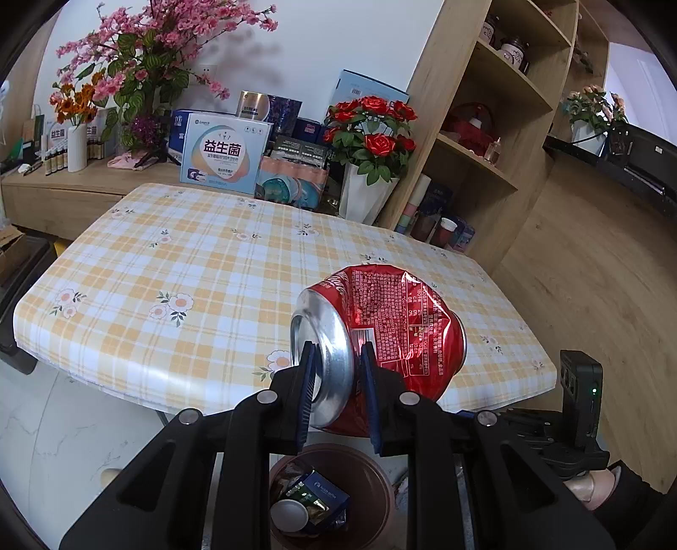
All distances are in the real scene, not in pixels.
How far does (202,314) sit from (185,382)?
4.30 inches

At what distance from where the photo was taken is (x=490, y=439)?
5.6 centimetres

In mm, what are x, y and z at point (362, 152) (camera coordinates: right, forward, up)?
(71, 658, 357)

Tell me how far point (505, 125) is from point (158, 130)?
141.9 cm

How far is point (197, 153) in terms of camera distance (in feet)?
2.19

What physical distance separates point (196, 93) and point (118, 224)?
738mm

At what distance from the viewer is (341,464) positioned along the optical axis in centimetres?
49.4

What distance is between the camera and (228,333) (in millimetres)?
326

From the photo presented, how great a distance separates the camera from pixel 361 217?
82.0 centimetres

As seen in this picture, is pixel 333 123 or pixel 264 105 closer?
pixel 264 105

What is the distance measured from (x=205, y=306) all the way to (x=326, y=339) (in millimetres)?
291

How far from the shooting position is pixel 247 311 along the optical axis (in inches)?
14.53

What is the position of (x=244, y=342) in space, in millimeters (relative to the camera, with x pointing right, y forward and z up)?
(-122, 325, -81)

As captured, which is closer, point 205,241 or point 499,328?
point 205,241

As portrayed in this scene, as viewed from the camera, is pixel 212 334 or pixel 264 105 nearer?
pixel 212 334

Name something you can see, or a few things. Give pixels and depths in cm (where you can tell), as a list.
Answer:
- brown trash bin (376, 478): 42.8 cm
- blue packet (317, 504): 45.4 cm
- wooden shelf (502, 82)
- crushed red cola can (393, 326): 13.9 cm

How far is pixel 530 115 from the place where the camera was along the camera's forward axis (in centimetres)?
64.9

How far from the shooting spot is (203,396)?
251 mm
